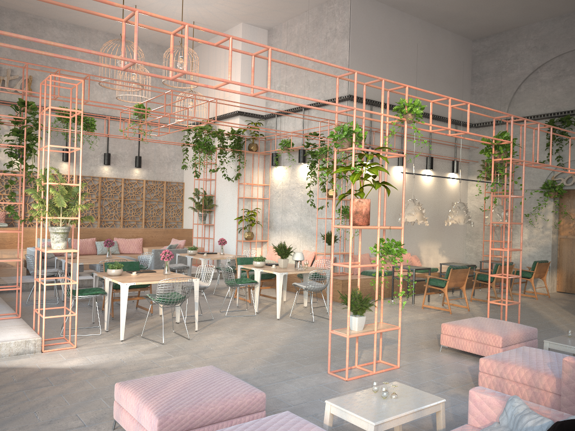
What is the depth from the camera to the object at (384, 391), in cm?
399.5
